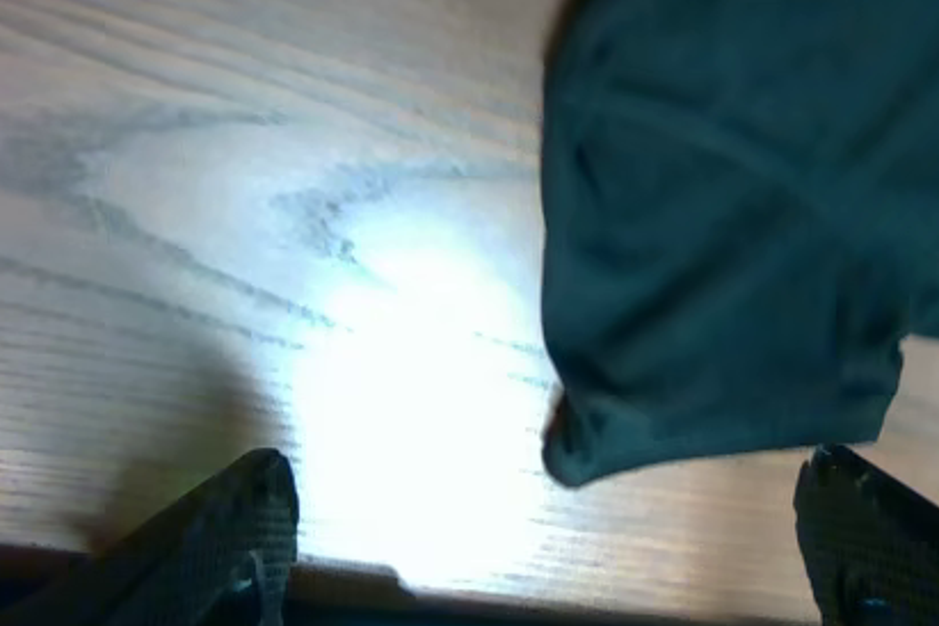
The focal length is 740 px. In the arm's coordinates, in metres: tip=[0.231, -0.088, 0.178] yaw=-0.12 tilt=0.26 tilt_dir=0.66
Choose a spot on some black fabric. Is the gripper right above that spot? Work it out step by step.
Black fabric: at (912, 83)
Spot straight below the gripper: (451, 176)
Error right in the picture ~ 0.182 m
Error up in the picture ~ 0.034 m
Picture right, in the arm's axes = (cos(yaw), sin(yaw)) = (cos(-0.12), sin(-0.12)) = (0.993, -0.120)
Picture up, in the arm's axes = (-sin(yaw), cos(yaw)) = (0.120, 0.993)
Move = error right * picture right + error up * picture up = 0.182 * (0.993, -0.120) + 0.034 * (0.120, 0.993) = (0.185, 0.012) m
New position = tip + move = (0.231, -0.088) + (0.185, 0.012) = (0.416, -0.076) m
Length of the move = sqrt(0.185**2 + 0.012**2) = 0.185 m
Lined up (within 0.02 m)? 0.185 >= 0.02, so no
